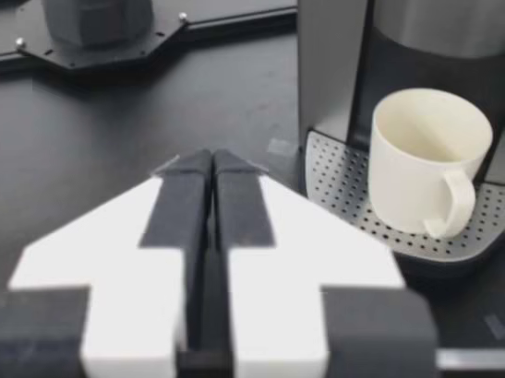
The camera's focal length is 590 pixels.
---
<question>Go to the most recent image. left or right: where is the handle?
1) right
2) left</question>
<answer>1</answer>
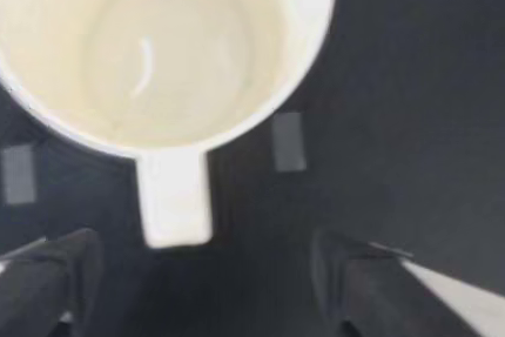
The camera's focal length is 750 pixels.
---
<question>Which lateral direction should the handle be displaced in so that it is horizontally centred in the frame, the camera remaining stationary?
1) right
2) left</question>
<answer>1</answer>
